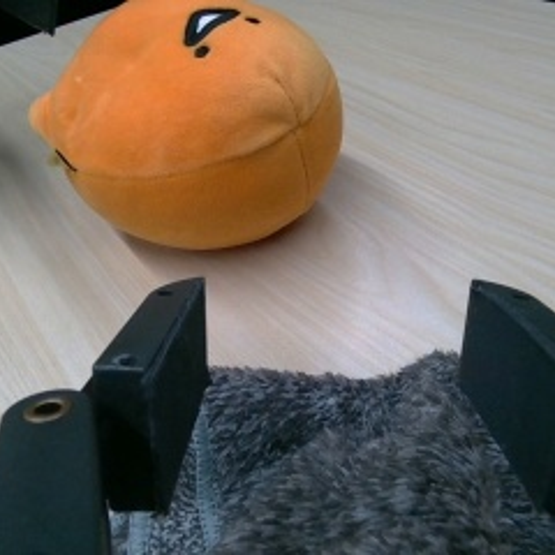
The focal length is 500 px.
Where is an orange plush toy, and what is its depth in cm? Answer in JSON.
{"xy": [186, 119], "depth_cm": 19.0}
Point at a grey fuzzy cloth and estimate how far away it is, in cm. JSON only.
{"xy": [343, 465], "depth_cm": 12.2}
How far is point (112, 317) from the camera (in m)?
0.230
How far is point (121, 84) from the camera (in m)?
0.201
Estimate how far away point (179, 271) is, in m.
0.248
